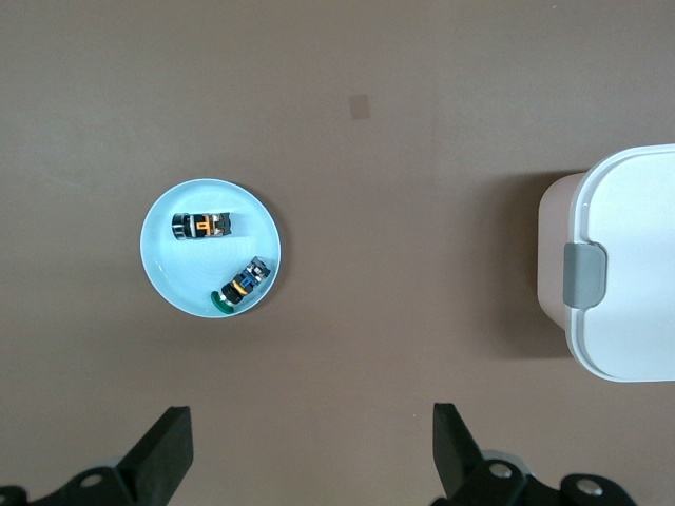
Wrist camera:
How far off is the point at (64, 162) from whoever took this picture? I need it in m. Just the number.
0.538
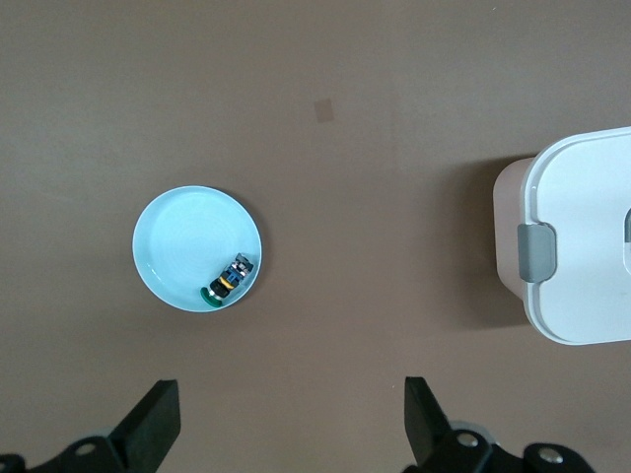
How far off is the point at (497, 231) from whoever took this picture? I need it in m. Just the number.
0.535
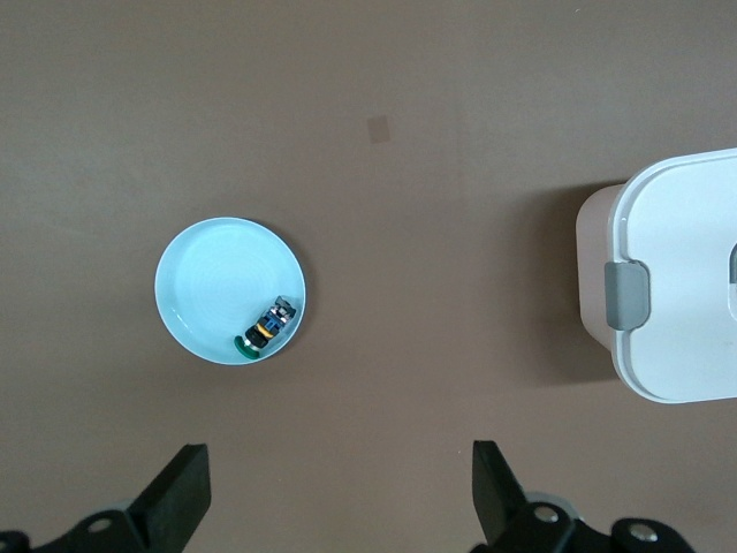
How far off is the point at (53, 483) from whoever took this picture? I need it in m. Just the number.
0.611
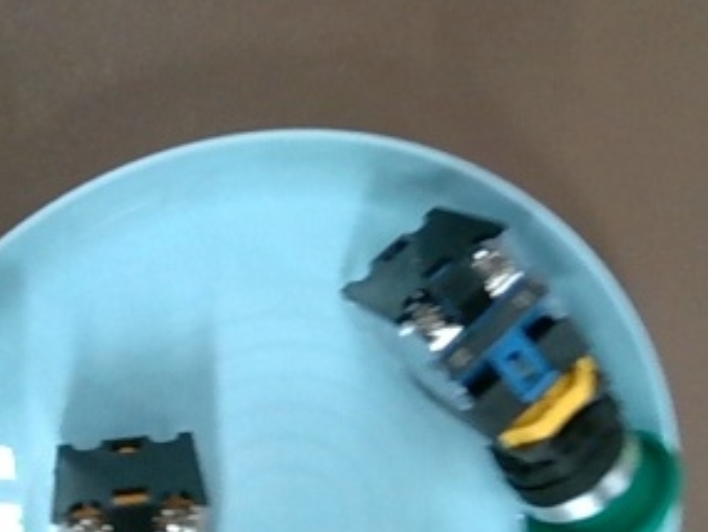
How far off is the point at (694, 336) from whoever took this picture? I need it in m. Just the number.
0.246
